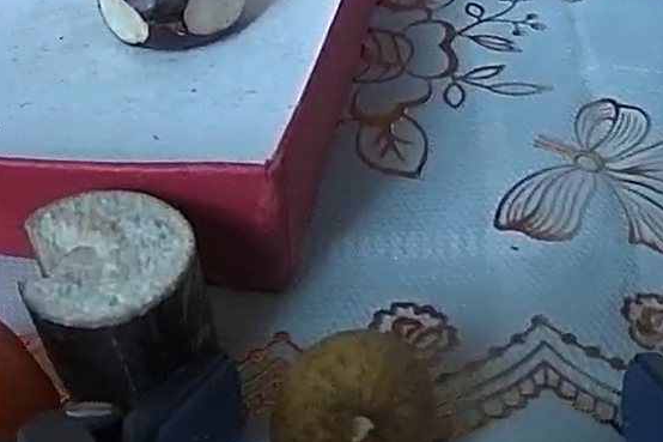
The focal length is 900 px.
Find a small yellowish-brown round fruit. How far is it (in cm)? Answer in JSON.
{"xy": [354, 418], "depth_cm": 13.7}
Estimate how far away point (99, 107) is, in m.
0.24
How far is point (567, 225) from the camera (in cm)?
20.4
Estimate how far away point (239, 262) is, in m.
0.18
